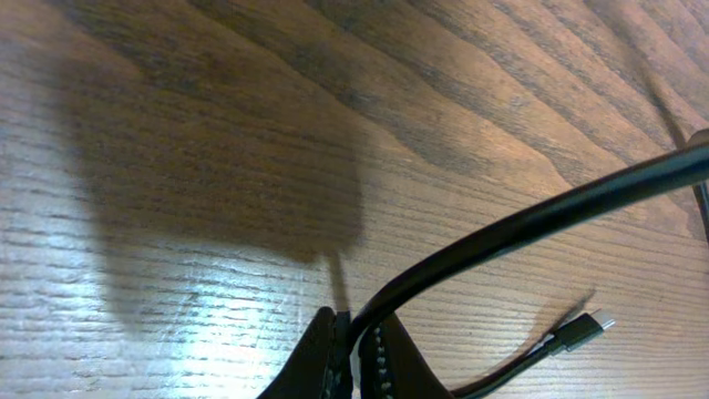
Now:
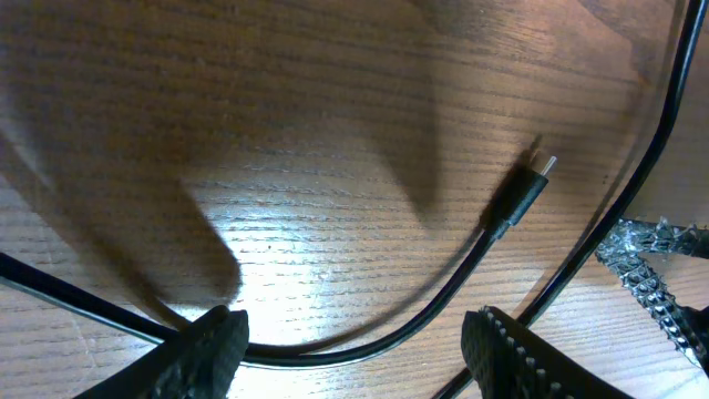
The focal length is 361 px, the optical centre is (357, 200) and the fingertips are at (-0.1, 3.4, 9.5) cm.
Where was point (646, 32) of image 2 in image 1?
[696, 207]
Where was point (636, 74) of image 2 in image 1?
[688, 232]
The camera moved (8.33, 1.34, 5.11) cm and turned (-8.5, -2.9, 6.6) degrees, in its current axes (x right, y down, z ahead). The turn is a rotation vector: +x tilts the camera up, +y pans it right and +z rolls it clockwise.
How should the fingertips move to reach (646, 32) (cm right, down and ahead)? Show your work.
Same point in image 1: (696, 207)
Lens distortion: small
With the camera's turn undone = (696, 207) rotated by (8.5, 2.9, -6.6) degrees = (734, 109)
Disparity in x = 734 - 646 = 88 px
Pixels from centre = 734 - 357 = 377 px
Depth = (focal length * move right - pixels from centre * move ahead) / disparity = (361 * 8.33 - 377 * 5.11) / 88 = (3007.13 - 1926.47) / 88 = 1080.66 / 88 = 12.3 cm
Right of the camera ≈ 10.0 cm
Down from the camera ≈ -5.8 cm
Offset = (right, down, depth) - fingertips = (10.0, -5.8, 12.3) - (-0.1, 3.4, 9.5) = (10.1, -9.2, 2.8) cm
Between the fingers? no
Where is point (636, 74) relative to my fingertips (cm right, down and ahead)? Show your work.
Same point in image 1: (688, 232)
Lens distortion: small
With the camera's turn undone = (688, 232) rotated by (8.5, 2.9, -6.6) degrees = (724, 137)
Disparity in x = 724 - 636 = 88 px
Pixels from centre = 724 - 357 = 367 px
Depth = (focal length * move right - pixels from centre * move ahead) / disparity = (361 * 8.33 - 367 * 5.11) / 88 = (3007.13 - 1875.37) / 88 = 1131.76 / 88 = 12.9 cm
Right of the camera = (x - centre x) * depth / focal length = (636 - 357) * 12.9 / 361 = 10.0 cm
Down from the camera = (y - centre y) * depth / focal length = (74 - 200) * 12.9 / 361 = -4.5 cm
Offset = (right, down, depth) - fingertips = (10.0, -4.5, 12.9) - (-0.1, 3.4, 9.5) = (10.1, -7.9, 3.4) cm
Between the fingers? no
